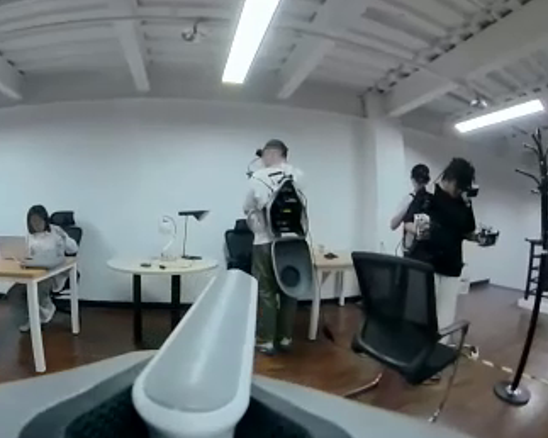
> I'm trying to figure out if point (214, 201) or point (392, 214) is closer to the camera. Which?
point (214, 201)
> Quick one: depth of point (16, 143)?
1.99 m
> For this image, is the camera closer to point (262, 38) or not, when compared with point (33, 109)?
yes
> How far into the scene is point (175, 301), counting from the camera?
1.86 m
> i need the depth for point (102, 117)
2.39 m
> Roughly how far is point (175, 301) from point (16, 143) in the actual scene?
2.79 m
